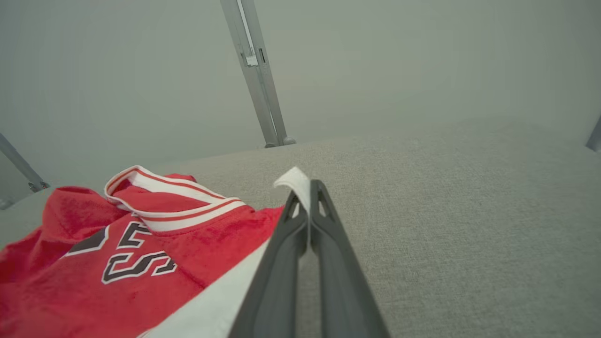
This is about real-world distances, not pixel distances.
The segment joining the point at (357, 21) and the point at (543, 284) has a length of 23.4 inches.
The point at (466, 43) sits 21.9 inches from the camera.
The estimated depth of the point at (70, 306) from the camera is 7.3 inches.
